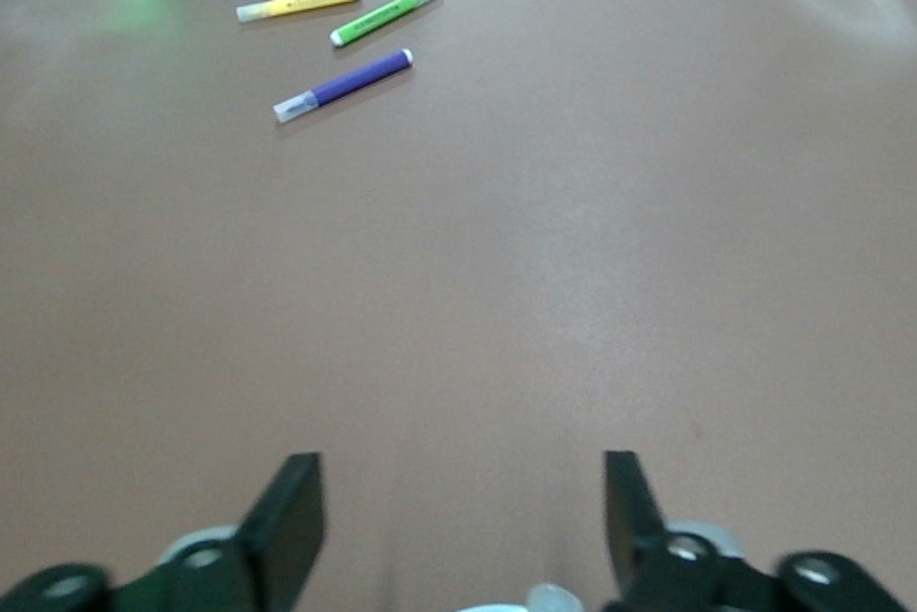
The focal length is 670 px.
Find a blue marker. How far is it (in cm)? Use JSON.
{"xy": [366, 75], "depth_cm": 59.0}
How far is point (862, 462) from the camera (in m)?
0.31
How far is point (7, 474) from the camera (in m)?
0.36
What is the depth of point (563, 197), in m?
0.47
